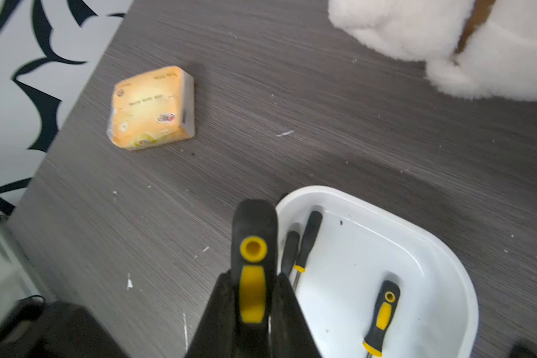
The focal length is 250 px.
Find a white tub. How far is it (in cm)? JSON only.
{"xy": [371, 248], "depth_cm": 25.9}
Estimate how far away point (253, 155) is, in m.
0.339
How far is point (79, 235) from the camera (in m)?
0.414
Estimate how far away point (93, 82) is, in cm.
50.6
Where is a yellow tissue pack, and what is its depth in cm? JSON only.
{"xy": [153, 98], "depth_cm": 37.5}
